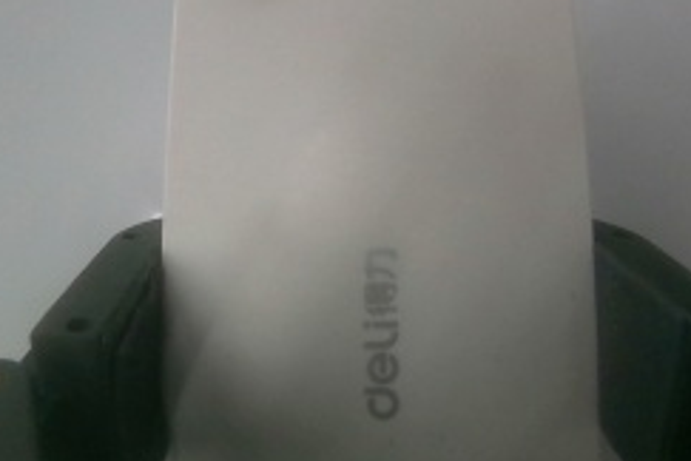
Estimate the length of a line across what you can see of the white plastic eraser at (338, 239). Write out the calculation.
Real size ≈ 6.1 cm
Opposite edges: (163, 239), (590, 239)
Apparent size = 590 - 163 = 427 px
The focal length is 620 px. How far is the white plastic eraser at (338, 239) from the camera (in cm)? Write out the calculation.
Distance = focal length · real size / apparent size = 620 · 6.1 / 427 = 8.9 cm
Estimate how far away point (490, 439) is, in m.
0.084
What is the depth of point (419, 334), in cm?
8.6
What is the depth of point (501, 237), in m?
0.088
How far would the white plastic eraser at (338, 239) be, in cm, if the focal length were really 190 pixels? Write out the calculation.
Distance = focal length · real size / apparent size = 190 · 6.1 / 427 = 2.7 cm
